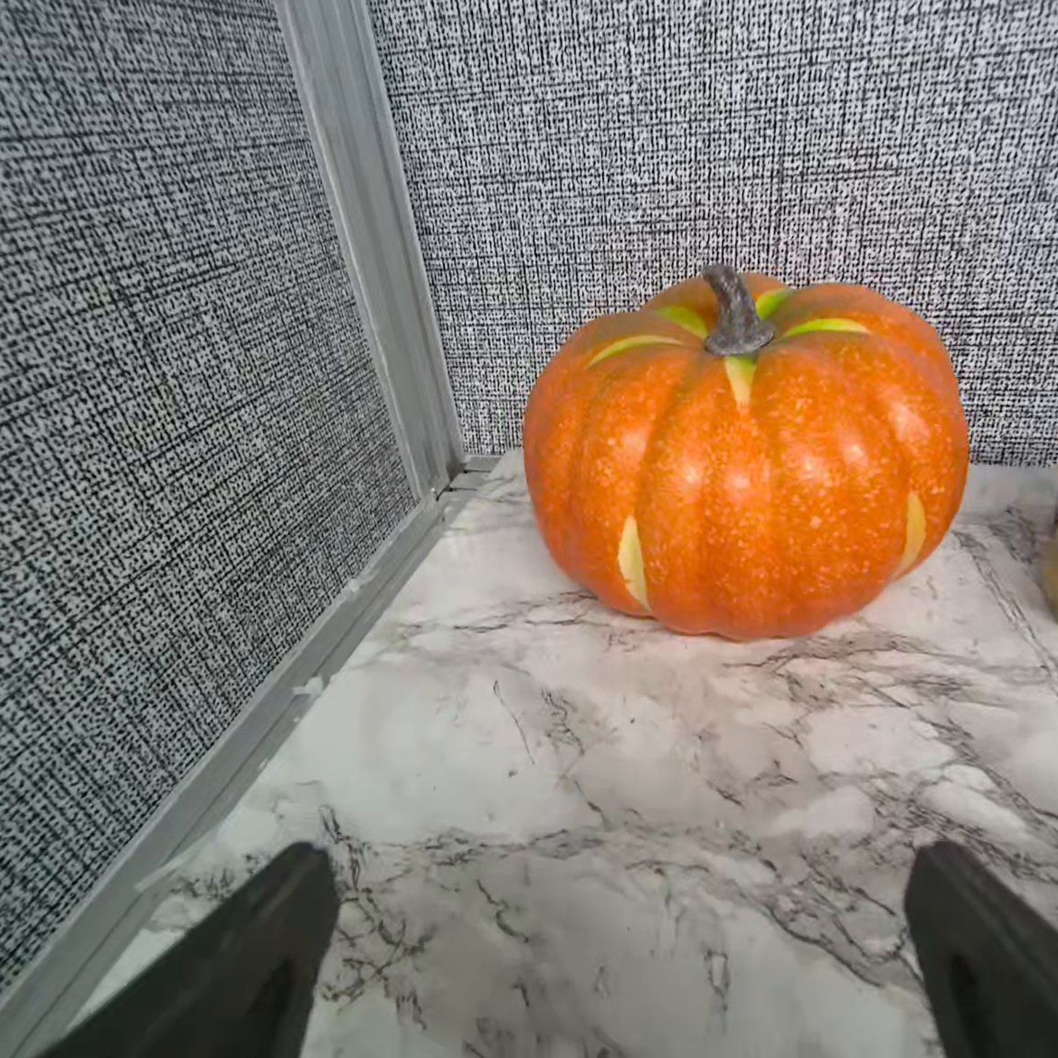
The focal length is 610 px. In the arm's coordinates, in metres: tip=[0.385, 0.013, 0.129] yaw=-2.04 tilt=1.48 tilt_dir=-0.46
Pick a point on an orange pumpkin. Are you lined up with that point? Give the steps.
Orange pumpkin: pixel (747, 472)
Where the gripper would land if lowered vertically: below the image
Gap right in the image ≈ 0.053 m
Gap up in the image ≈ 0.155 m
Image right, in the arm's axes = (cos(yaw), sin(yaw)) = (cos(-2.04), sin(-2.04)) = (-0.452, -0.892)
Image up, in the arm's axes = (-sin(yaw), cos(yaw)) = (0.892, -0.452)
Move = gap right × image right + gap up × image up = 0.053 × (-0.452, -0.892) + 0.155 × (0.892, -0.452) = (0.114, -0.117) m
Target = tip + move = (0.385, 0.013) + (0.114, -0.117) = (0.499, -0.104) m
Length of the move = √(0.114² + (-0.117)²) = 0.163 m
Lined up (within 0.02 m)? 0.163 ≥ 0.02, so no
